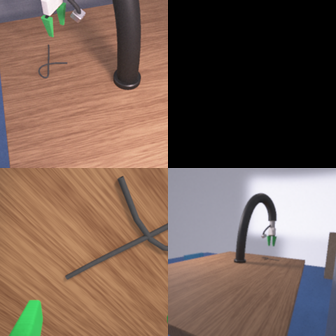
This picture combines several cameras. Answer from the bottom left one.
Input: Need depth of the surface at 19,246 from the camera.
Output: 206 mm
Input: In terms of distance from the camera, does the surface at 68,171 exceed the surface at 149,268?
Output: No
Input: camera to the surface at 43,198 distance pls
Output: 180 mm
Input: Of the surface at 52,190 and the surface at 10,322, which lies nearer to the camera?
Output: The surface at 52,190
